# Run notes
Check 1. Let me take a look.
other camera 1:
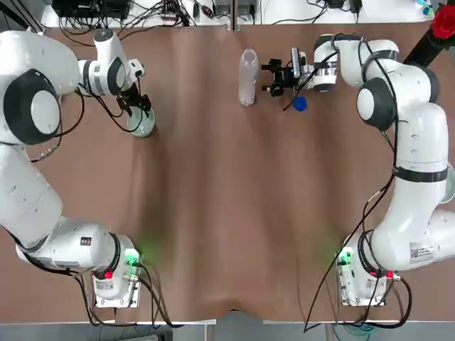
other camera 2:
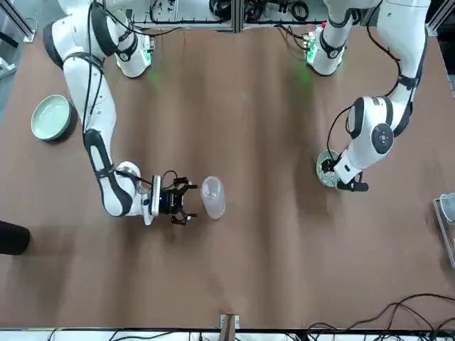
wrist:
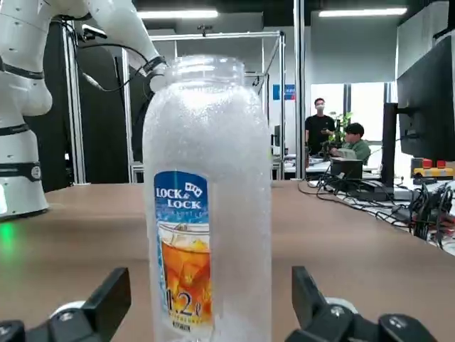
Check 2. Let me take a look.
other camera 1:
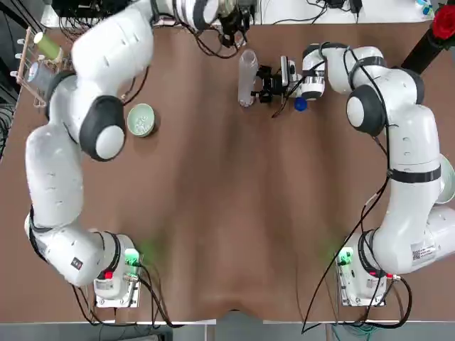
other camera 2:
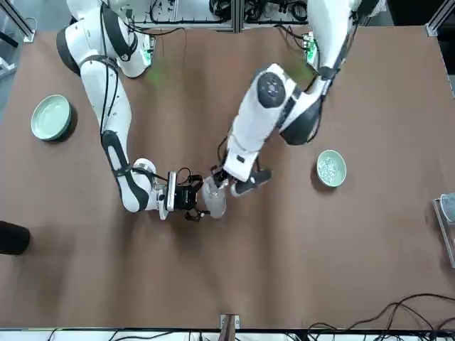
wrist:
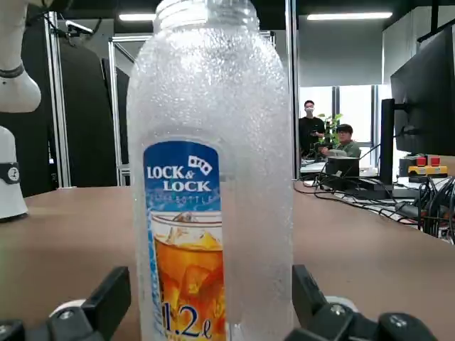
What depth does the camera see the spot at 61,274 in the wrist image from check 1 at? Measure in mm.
The camera is separated from the spot at 61,274 in the wrist image from check 1 by 404 mm.
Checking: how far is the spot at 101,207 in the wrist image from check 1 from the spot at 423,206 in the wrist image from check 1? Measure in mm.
Straight-line distance, the spot at 101,207 in the wrist image from check 1 to the spot at 423,206 in the wrist image from check 1: 843 mm.
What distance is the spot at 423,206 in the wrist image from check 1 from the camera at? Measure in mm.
The z-distance from the camera to the spot at 423,206 in the wrist image from check 1 is 574 mm.
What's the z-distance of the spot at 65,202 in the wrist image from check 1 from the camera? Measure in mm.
The spot at 65,202 in the wrist image from check 1 appears at a camera distance of 936 mm.
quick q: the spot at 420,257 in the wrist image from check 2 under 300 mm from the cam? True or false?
false
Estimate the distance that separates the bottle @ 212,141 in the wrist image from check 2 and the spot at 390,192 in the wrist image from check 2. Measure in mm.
The real-world distance between the bottle @ 212,141 in the wrist image from check 2 and the spot at 390,192 in the wrist image from check 2 is approximately 928 mm.
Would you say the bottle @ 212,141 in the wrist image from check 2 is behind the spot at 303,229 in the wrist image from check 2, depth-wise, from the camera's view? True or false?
false
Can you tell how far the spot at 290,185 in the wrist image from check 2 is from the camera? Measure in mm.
The spot at 290,185 in the wrist image from check 2 is at a depth of 148 mm.
